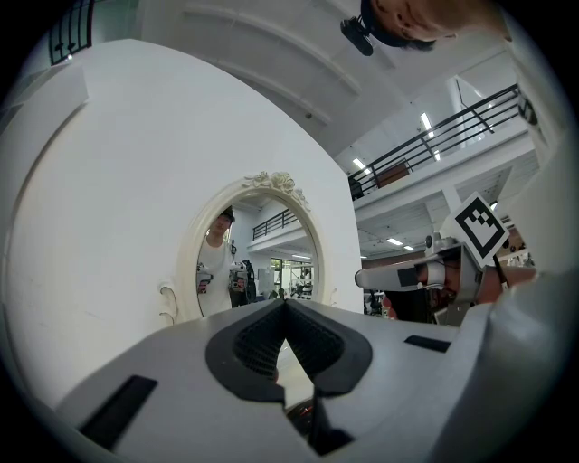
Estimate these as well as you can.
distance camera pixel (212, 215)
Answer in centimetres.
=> 34.4 centimetres.
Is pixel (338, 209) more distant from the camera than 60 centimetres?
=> Yes.
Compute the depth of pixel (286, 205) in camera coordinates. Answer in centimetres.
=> 56.7 centimetres.
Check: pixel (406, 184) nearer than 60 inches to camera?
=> No.
